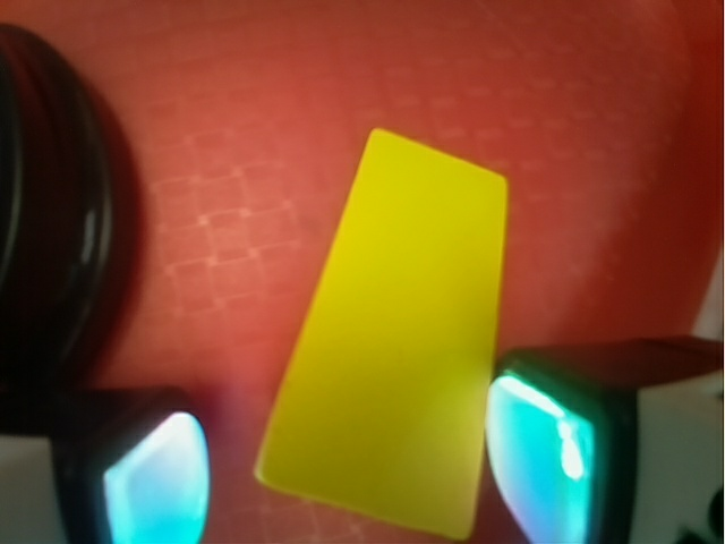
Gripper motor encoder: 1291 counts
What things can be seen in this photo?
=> A flat-looking yellow object, a red textured surface, a dark rounded object at the left edge, and the two gripper fingers with shiny bluish-green tips.
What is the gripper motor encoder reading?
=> 1291 counts
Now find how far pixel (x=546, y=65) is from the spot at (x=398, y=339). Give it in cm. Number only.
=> 7.1
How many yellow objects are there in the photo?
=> There is one yellow object.
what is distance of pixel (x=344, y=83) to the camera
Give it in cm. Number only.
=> 7.7
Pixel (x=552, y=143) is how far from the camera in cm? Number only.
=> 8.0
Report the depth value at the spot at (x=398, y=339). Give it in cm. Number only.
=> 6.5
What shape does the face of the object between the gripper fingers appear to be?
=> It looks like a four-sided shape that is narrower at the top, with slightly rounded corners.
